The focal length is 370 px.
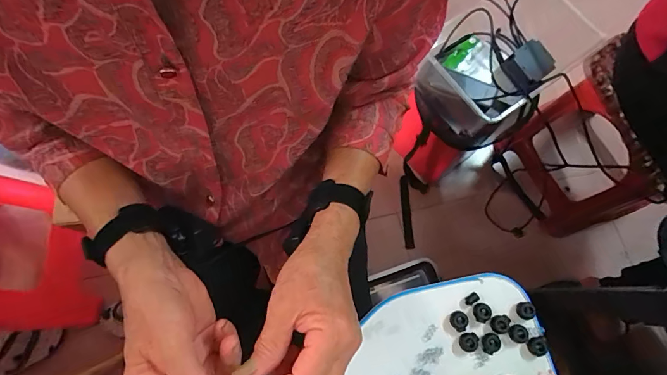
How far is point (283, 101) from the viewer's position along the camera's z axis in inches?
13.17

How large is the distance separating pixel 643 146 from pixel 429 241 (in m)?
0.54

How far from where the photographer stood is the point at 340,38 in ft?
0.88

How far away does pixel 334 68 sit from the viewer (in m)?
0.29

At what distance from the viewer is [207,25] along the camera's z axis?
23.3cm

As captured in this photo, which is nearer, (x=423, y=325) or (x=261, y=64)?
(x=261, y=64)

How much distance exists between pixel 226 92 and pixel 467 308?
1.026ft

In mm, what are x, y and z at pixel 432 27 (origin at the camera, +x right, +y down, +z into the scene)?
(95, -153, 352)

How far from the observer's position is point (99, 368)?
2.549 feet

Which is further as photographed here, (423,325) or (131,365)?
(423,325)

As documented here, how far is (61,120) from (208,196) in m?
0.15

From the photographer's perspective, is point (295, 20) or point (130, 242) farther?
point (130, 242)

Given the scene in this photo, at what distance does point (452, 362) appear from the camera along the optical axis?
0.36 metres

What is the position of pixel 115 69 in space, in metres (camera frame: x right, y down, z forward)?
(-0.153, -0.083, 0.258)

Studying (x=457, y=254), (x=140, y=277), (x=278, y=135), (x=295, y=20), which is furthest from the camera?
(x=457, y=254)

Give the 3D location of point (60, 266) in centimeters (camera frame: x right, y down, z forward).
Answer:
(-64.7, 18.8, 87.0)

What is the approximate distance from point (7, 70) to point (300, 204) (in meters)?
0.31

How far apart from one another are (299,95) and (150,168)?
163 mm

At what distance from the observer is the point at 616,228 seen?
106.2cm

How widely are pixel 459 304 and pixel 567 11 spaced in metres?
0.69

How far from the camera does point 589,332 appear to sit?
1.638 ft

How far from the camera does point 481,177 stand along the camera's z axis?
113.4 cm

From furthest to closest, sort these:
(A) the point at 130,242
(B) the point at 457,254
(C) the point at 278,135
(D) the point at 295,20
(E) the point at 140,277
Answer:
(B) the point at 457,254 > (C) the point at 278,135 > (A) the point at 130,242 > (E) the point at 140,277 > (D) the point at 295,20
